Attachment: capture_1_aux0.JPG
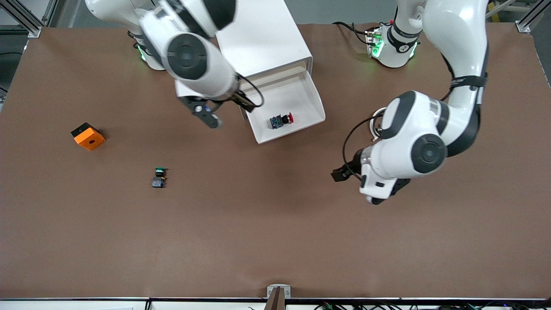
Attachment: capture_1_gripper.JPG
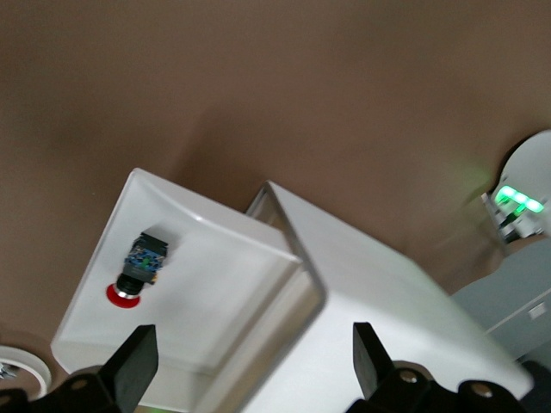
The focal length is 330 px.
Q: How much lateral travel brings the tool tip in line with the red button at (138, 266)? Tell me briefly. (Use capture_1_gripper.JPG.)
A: Just about 13.3 centimeters to the left.
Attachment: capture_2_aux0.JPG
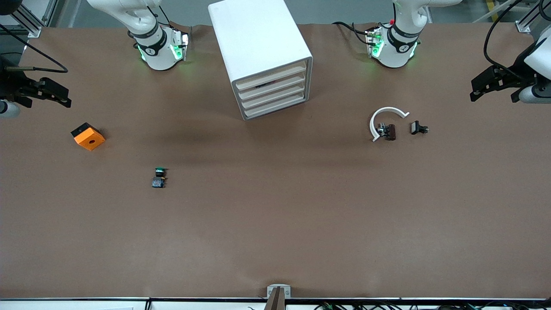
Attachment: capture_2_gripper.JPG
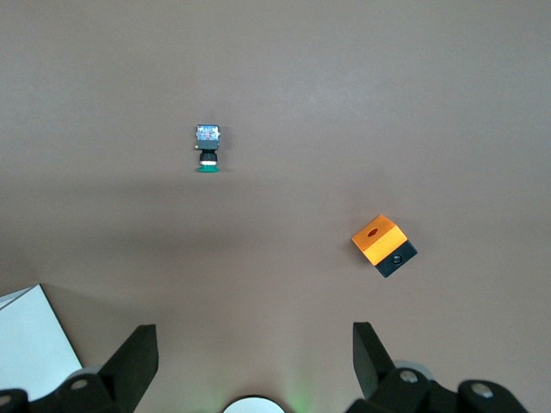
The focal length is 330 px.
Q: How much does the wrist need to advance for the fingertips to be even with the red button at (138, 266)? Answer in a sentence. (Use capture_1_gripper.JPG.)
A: That'd be 18.2 centimeters.
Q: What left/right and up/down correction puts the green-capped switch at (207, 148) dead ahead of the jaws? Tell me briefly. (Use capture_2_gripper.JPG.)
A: 10.2 centimeters to the left and 11.1 centimeters up, roughly.
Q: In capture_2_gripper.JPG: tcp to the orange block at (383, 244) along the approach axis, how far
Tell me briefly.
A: Estimated 38.0 centimeters.
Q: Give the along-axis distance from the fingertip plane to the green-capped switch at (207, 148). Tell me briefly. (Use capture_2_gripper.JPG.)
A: 40.5 centimeters more.
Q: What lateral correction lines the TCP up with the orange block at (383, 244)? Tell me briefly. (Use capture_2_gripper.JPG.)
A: Approximately 18.9 centimeters to the right.
